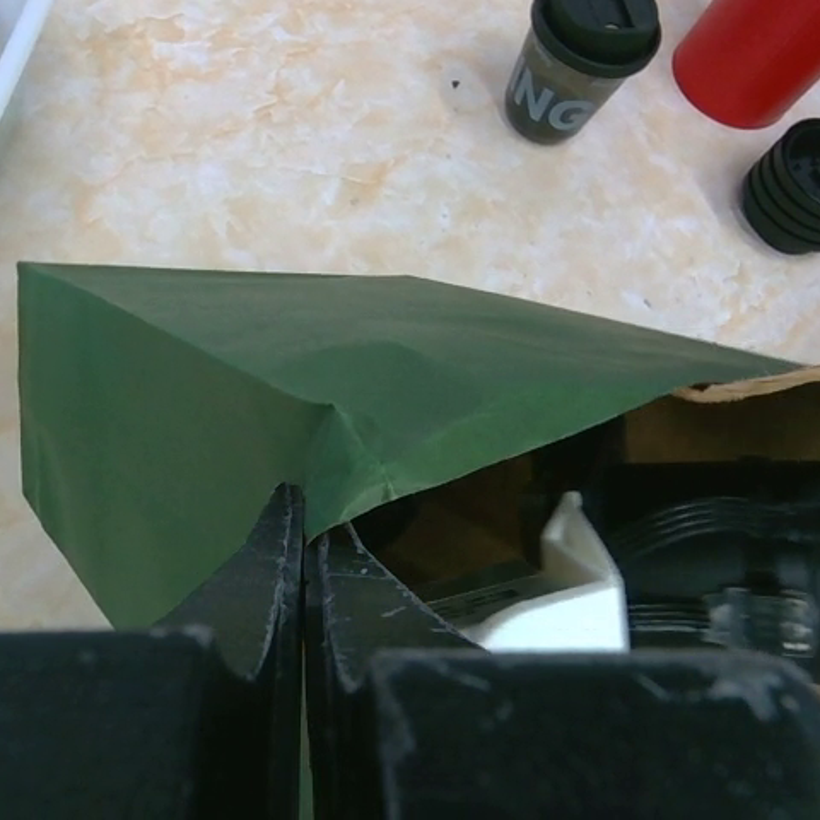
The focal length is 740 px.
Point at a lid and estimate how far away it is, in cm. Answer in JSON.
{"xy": [598, 38], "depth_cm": 46.9}
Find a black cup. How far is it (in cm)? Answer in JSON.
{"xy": [819, 187], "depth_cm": 54.1}
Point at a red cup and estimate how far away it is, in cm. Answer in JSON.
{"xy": [759, 50], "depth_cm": 55.4}
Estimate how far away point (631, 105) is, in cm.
60.1
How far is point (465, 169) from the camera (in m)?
0.552
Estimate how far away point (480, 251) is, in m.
0.527
